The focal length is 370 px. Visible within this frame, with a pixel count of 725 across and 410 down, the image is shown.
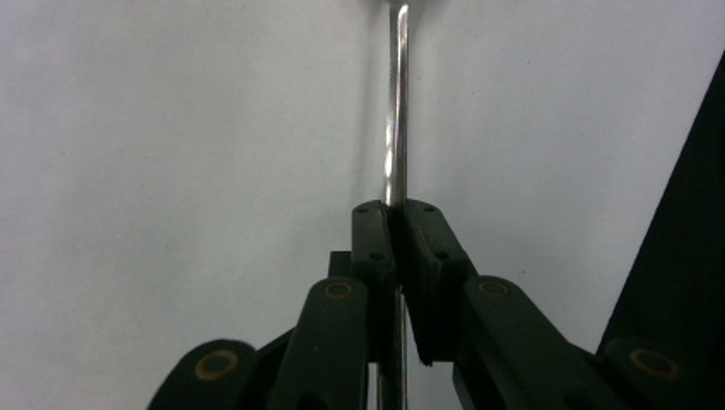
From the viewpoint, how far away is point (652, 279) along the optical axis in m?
0.124

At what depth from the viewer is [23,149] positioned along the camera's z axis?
113 mm

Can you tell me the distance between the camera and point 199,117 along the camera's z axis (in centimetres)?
11.3

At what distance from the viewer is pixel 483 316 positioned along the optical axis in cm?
6.1

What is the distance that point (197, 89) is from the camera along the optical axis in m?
0.113

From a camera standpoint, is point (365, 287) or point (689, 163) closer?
point (365, 287)

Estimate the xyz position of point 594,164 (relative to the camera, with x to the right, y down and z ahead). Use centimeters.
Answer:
(7.5, -1.3, 11.8)

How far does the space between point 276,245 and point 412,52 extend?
74mm

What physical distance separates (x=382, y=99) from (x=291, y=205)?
0.043 metres

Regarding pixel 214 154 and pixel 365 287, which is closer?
pixel 365 287

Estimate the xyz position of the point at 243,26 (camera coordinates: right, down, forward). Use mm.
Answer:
(-36, -54, 111)

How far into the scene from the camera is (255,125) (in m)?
0.114

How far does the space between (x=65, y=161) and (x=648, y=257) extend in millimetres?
190

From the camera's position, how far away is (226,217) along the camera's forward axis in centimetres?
11.7

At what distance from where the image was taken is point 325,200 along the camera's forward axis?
117mm

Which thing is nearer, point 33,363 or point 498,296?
point 498,296

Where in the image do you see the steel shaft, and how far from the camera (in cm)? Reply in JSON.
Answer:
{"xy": [397, 103], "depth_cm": 11.5}
